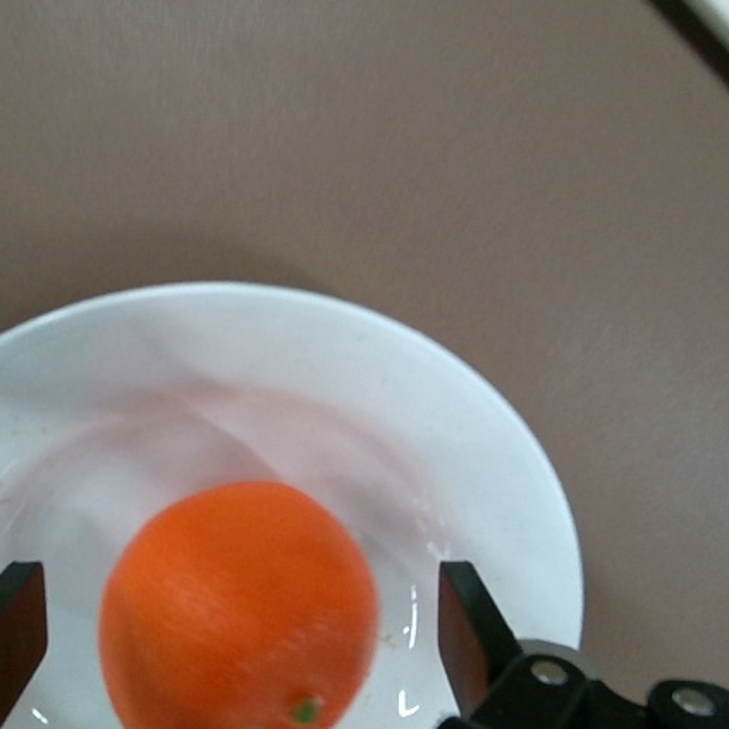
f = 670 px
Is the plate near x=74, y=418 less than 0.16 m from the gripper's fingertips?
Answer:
Yes.
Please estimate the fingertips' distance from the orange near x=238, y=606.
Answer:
1.2 cm.
